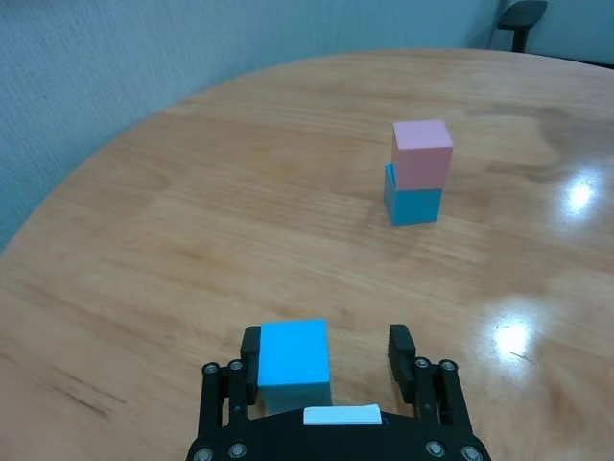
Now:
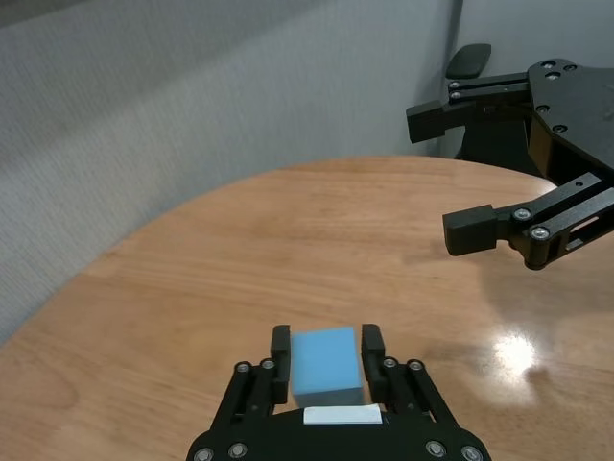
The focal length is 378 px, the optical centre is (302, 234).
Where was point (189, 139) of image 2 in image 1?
[264, 14]
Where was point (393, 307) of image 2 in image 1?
[457, 140]
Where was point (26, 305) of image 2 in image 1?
[114, 127]
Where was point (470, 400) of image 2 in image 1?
[528, 195]
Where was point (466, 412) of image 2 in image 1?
[524, 202]
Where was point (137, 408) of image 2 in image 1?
[224, 191]
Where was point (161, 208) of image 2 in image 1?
[231, 76]
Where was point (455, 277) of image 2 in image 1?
[515, 124]
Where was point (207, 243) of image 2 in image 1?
[279, 97]
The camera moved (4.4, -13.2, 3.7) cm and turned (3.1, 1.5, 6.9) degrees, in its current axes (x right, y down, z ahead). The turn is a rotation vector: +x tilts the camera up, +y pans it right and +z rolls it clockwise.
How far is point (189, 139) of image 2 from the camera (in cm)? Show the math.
Match in image 1: (264, 14)
Lens distortion: small
Corrected for the turn = (264, 14) rotated by (-3.1, -1.5, -6.9) degrees = (231, 46)
Disparity in y = 46 − 139 = -93 px
Pixels from centre = 46 − 234 = -188 px
Depth = (focal length × move down − pixels from centre × move ahead) / disparity = (378 × (-13.2) − (-188) × 3.7) / (-93) = (-4989.6 − (-695.6)) / (-93) = -4294 / (-93) = 46.2 cm
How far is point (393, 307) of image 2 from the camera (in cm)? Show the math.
Match in image 1: (457, 140)
Lens distortion: small
Corrected for the turn = (457, 140) rotated by (-3.1, -1.5, -6.9) degrees = (433, 145)
Disparity in y = 145 − 307 = -162 px
Pixels from centre = 145 − 234 = -89 px
Depth = (focal length × move down − pixels from centre × move ahead) / disparity = (378 × (-13.2) − (-89) × 3.7) / (-162) = (-4989.6 − (-329.3)) / (-162) = -4660.3 / (-162) = 28.8 cm
